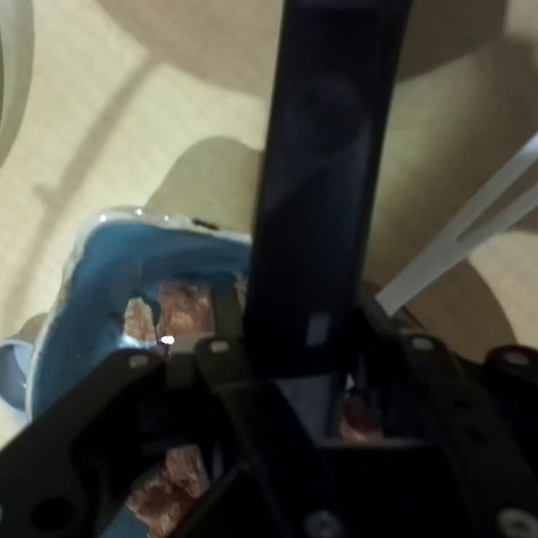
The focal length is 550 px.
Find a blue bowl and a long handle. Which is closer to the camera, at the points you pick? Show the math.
Blue bowl: at (92, 299), depth ≈ 22.5 cm
Long handle: at (327, 150), depth ≈ 13.2 cm
Compare the depths: 13.2 < 22.5
Answer: long handle
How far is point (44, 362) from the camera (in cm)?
21.6
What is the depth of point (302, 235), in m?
0.138
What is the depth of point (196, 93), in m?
0.214
